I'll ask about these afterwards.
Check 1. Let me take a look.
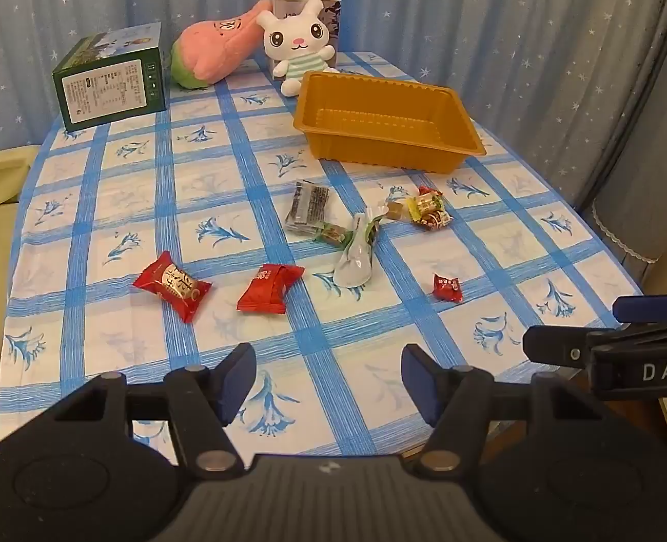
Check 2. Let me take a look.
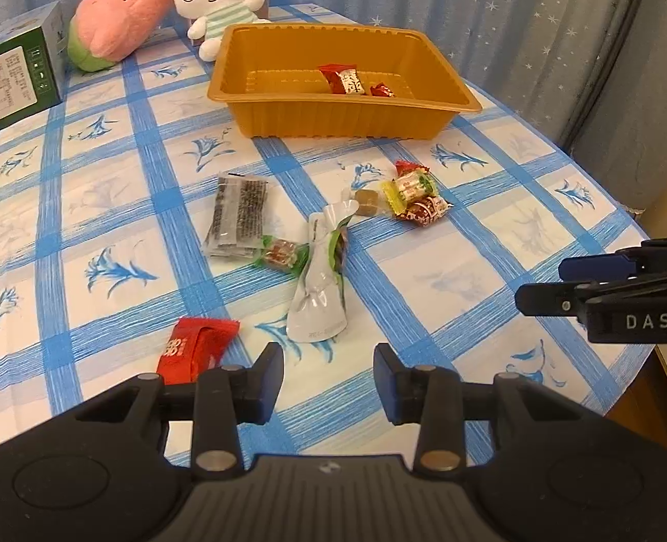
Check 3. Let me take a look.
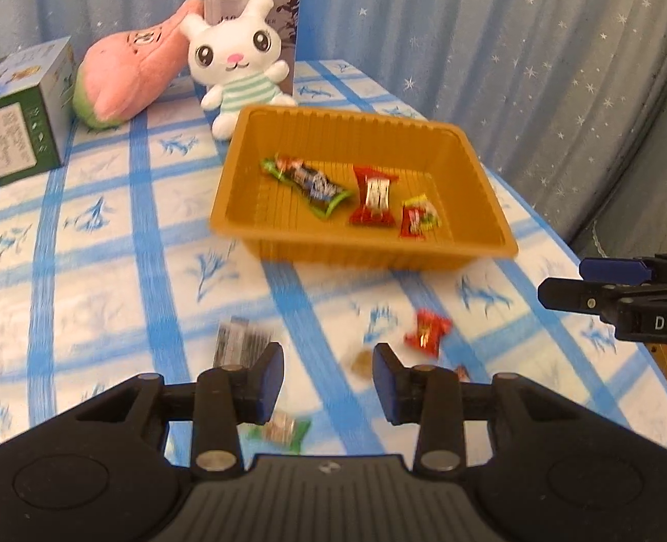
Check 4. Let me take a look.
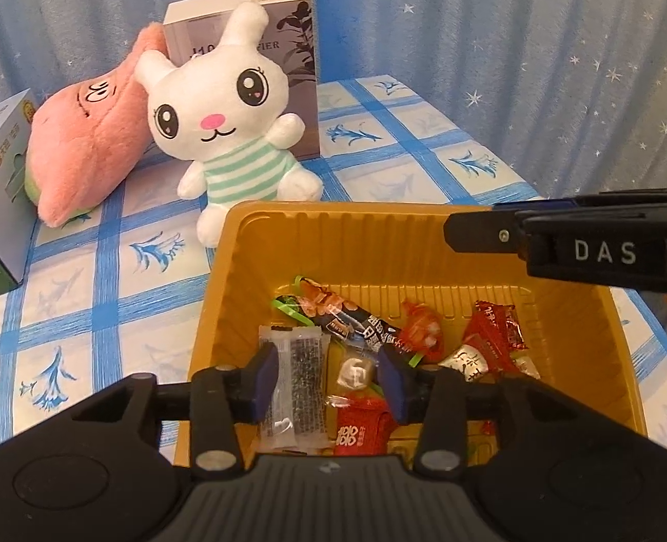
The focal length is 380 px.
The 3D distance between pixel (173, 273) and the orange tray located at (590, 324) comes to 336 mm.
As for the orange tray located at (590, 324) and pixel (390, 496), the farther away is the orange tray located at (590, 324).
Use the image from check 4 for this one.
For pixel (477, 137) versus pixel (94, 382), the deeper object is pixel (477, 137).
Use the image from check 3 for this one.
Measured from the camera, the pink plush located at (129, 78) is 414 mm away.
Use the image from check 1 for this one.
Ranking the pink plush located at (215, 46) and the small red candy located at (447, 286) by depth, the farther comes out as the pink plush.
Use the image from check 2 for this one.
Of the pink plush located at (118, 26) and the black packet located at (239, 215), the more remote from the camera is the pink plush.
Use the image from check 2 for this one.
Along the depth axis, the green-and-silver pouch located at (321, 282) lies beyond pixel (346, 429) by 42 mm.
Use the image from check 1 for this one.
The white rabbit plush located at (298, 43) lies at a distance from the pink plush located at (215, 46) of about 163 mm.
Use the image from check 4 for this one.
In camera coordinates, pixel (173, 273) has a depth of 315 mm.
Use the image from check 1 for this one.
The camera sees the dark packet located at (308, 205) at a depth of 444 mm.
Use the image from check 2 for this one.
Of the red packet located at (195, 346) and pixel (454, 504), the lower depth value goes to pixel (454, 504).
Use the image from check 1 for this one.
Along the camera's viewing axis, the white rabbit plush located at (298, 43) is 604 mm out.
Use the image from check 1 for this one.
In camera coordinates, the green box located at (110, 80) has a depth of 523 mm.
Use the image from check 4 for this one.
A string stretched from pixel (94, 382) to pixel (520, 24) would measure 729 mm.
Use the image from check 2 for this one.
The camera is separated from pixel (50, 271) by 257 mm.
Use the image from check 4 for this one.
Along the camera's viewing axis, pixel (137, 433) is 66 mm out.
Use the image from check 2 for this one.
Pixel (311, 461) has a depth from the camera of 61 mm.
